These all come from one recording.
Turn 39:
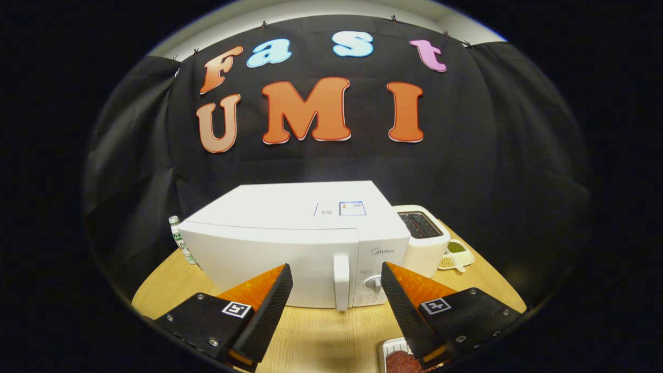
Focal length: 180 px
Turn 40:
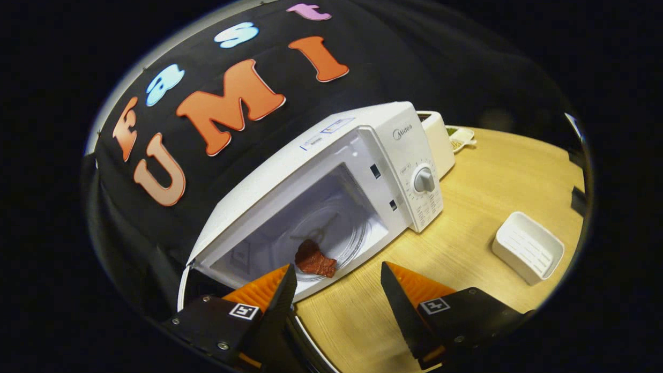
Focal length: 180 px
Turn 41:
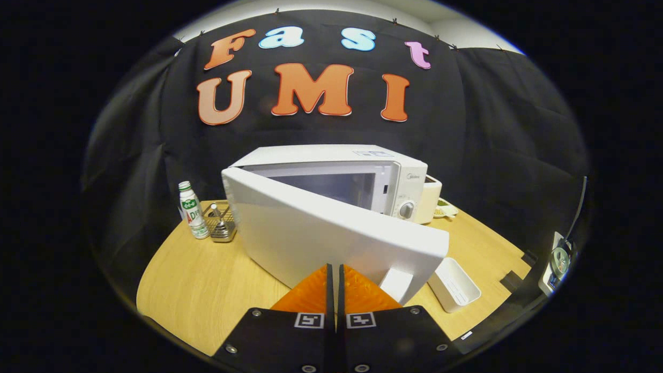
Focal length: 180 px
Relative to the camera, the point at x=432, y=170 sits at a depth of 88.8 cm.
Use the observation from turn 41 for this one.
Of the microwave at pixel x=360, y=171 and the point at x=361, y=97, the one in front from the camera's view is the microwave at pixel x=360, y=171.
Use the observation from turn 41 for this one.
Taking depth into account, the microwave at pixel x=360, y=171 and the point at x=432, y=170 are 75.6 cm apart.
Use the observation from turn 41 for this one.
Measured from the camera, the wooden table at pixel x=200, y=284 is 24.7 cm away.
